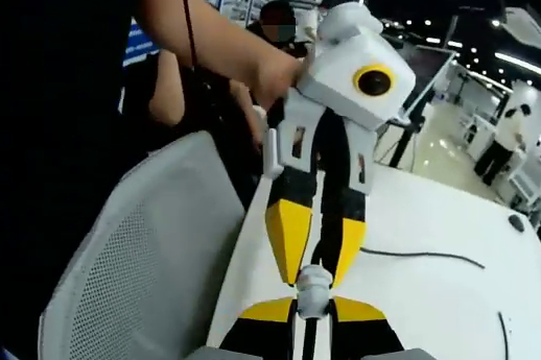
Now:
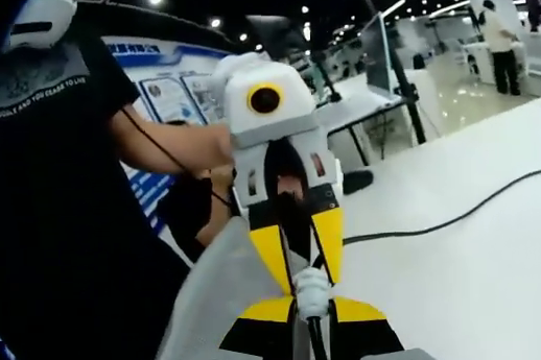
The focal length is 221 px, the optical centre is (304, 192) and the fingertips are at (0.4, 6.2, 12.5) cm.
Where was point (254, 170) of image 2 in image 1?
[303, 128]
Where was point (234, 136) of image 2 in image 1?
[308, 80]
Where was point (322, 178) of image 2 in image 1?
[361, 185]
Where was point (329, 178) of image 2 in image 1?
[365, 189]
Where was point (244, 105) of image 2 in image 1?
[353, 70]
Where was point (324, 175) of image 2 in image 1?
[363, 183]
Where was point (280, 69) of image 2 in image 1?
[405, 68]
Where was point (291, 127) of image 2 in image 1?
[359, 116]
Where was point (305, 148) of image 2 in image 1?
[356, 144]
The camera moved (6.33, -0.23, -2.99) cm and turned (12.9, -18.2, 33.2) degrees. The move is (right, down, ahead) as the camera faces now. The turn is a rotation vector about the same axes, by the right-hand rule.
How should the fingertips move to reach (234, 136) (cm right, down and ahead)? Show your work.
Same point in image 1: (308, 80)
Lens distortion: small
With the camera's turn undone = (308, 80) rotated by (-12.9, 18.2, -33.2) degrees = (328, 129)
Parallax in x = 328 − 234 = 94 px
Pixels from centre = 328 − 304 = 24 px
Depth = (focal length × move right − pixels from centre × move ahead) / parallax = (221 × 6.33 − 24 × (-2.99)) / 94 = (1398.93 − (-71.76)) / 94 = 1470.69 / 94 = 15.6 cm
Right of the camera ≈ -5.2 cm
Down from the camera ≈ -4.2 cm
From the fingertips = (right, down, depth) − fingertips = (-5.2, -4.2, 15.6) − (0.4, 6.2, 12.5) = (-5.6, -10.4, 3.1) cm
Would closing now pinch that exact spot? no
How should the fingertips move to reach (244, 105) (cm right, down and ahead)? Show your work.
Same point in image 1: (353, 70)
Lens distortion: significant, but it mostly cancels in the depth
With the camera's turn undone = (353, 70) rotated by (-12.9, 18.2, -33.2) degrees = (358, 95)
Parallax in x = 358 − 244 = 114 px
Pixels from centre = 358 − 304 = 54 px
Depth = (focal length × move right − pixels from centre × move ahead) / parallax = (221 × 6.33 − 54 × (-2.99)) / 114 = (1398.93 − (-161.46)) / 114 = 1560.39 / 114 = 13.7 cm
Right of the camera ≈ -4.0 cm
Down from the camera ≈ -5.8 cm
From the fingertips = (right, down, depth) − fingertips = (-4.0, -5.8, 13.7) − (0.4, 6.2, 12.5) = (-4.4, -12.0, 1.2) cm
Would closing now pinch that exact spot? no
